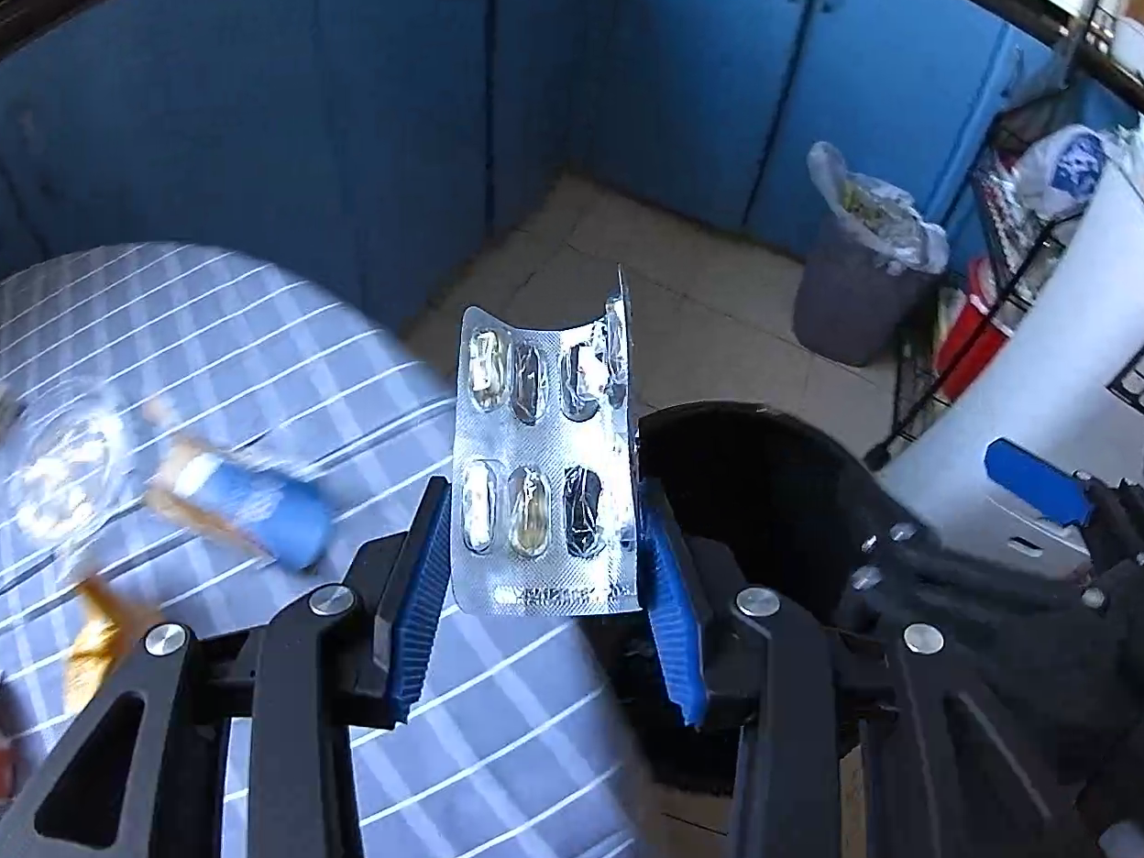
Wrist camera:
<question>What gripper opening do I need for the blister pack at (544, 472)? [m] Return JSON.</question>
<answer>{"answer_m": 0.038}</answer>
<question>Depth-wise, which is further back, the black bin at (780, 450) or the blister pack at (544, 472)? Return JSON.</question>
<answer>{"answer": "black bin"}</answer>
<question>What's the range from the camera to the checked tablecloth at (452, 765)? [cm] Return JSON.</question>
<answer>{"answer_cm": 14.8}</answer>
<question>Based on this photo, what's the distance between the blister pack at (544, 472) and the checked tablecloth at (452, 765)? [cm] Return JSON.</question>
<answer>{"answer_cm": 11.8}</answer>
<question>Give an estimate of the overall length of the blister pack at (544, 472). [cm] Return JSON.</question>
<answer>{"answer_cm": 6.1}</answer>
